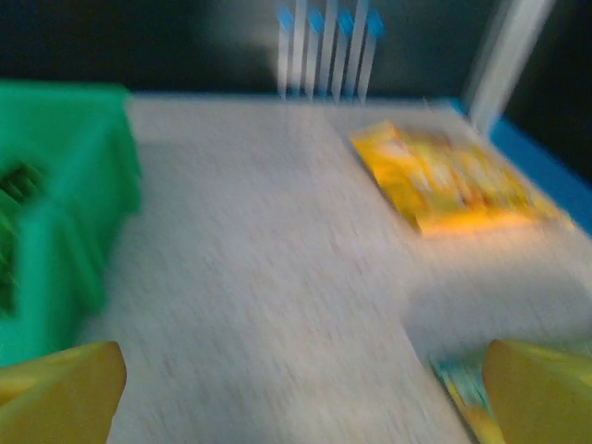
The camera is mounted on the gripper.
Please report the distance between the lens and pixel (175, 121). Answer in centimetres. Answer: 38.7 cm.
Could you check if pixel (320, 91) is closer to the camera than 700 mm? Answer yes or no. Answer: Yes.
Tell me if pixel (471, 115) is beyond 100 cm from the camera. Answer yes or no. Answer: No.
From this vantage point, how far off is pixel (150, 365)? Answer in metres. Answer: 0.180 m.
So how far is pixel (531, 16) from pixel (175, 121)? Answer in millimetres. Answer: 429 mm.
